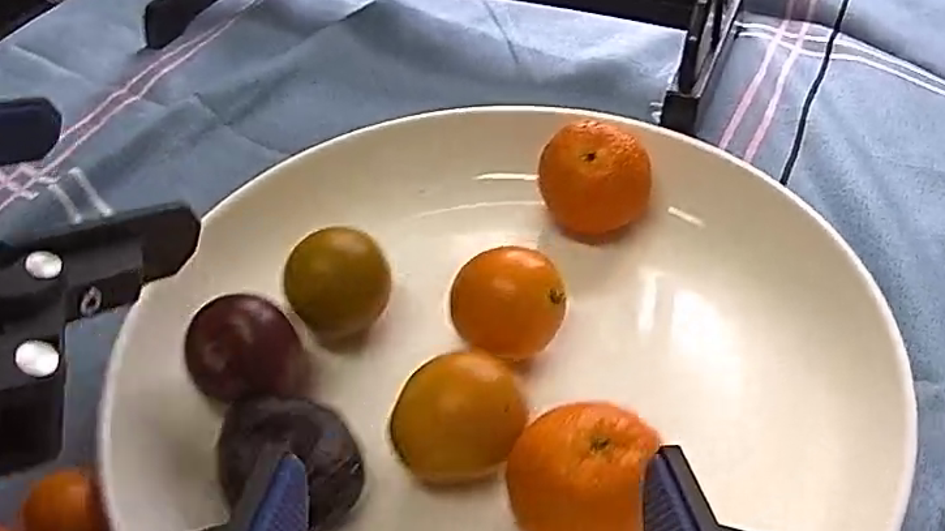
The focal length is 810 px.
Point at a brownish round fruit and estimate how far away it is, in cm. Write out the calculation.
Location: (460, 412)
Endpoints: (392, 442), (522, 395)
Size in pixels = sqrt((522 - 392)^2 + (442 - 395)^2) = 138 px
Real size ≈ 3.9 cm
Distance = focal length * real size / size in pixels = 810 * 3.9 / 138 = 22.9 cm
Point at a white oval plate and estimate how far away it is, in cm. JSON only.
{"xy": [729, 318], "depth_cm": 27.7}
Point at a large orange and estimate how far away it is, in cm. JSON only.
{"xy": [576, 466], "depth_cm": 19.9}
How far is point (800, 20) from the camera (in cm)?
45.8
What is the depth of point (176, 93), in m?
0.42
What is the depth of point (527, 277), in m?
0.25
